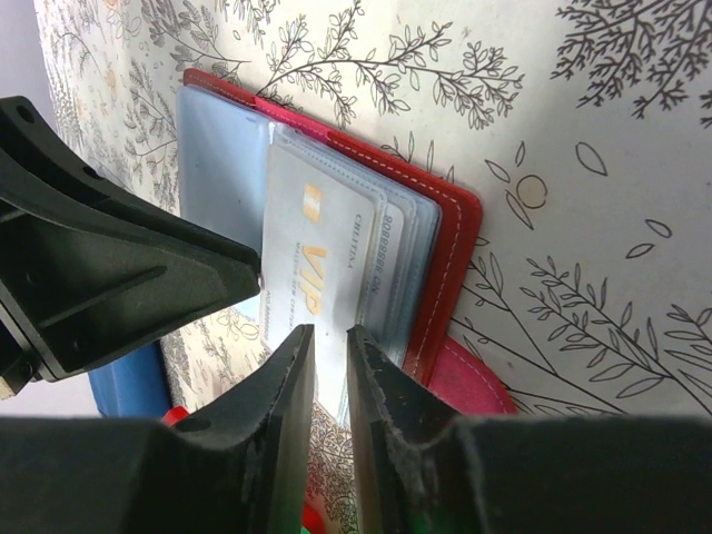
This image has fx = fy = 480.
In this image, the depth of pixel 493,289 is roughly 12.1 cm.
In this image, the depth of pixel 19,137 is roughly 17.6 cm.
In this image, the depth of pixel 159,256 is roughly 17.3 cm.
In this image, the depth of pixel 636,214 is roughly 9.2 cm.
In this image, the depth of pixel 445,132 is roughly 12.1 cm.
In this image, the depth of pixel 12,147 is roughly 17.5 cm.
